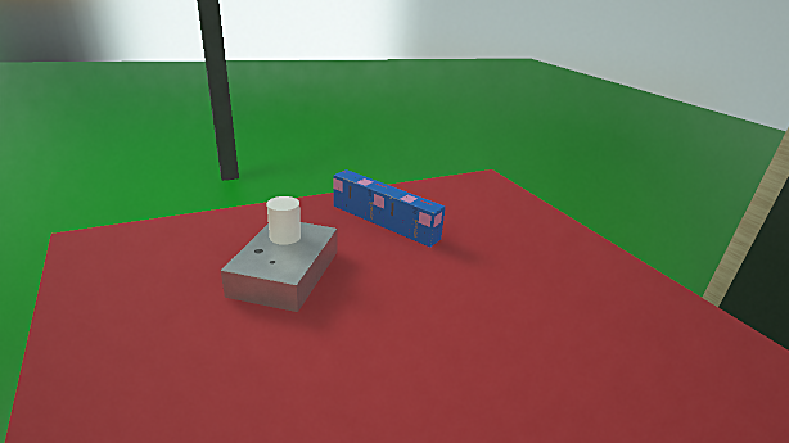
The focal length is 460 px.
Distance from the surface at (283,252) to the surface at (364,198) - 14.4 centimeters
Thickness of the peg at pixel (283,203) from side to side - 3.0 centimeters
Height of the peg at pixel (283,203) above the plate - 3.7 centimeters
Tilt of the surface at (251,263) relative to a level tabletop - 0 deg
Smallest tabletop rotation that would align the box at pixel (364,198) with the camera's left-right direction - 36 deg
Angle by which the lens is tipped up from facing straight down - 61 deg
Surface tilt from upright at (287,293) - 0 deg
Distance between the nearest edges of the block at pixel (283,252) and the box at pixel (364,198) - 7.6 centimeters
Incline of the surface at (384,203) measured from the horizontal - 90 deg
